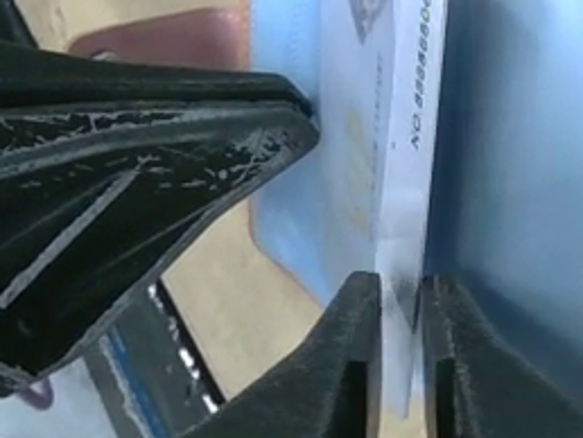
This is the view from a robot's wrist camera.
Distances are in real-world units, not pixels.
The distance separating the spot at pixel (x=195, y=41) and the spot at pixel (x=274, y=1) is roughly 2 in.
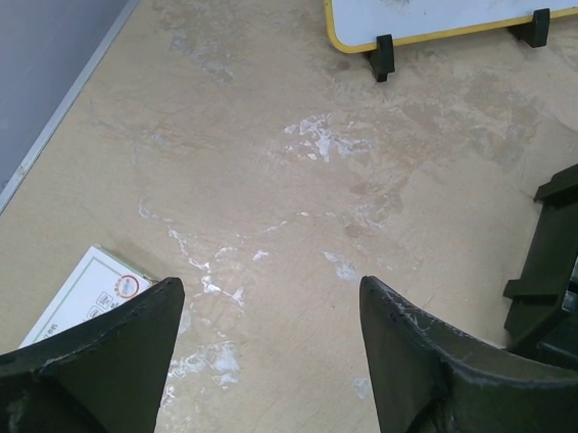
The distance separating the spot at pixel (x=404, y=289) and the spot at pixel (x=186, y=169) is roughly 8 in.
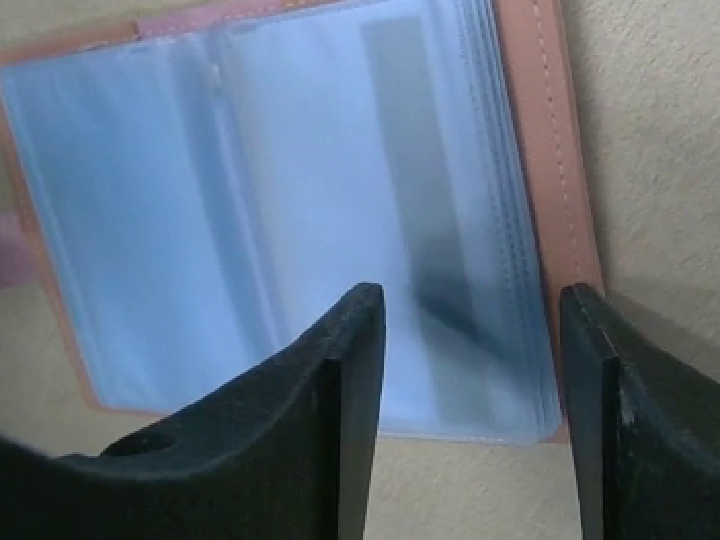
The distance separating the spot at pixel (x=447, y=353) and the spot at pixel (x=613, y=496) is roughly 3 in.
